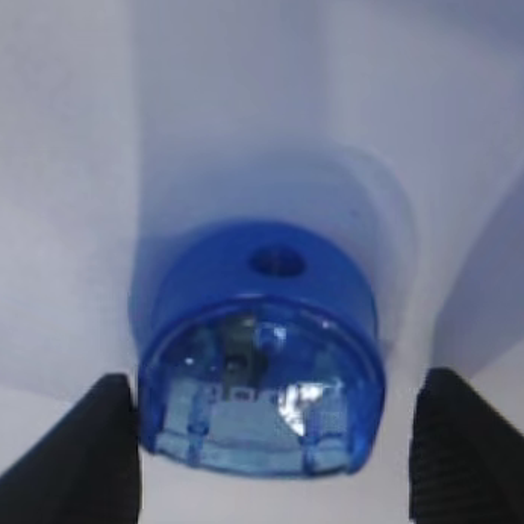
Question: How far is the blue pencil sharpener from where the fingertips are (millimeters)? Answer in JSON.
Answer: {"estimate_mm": 19}

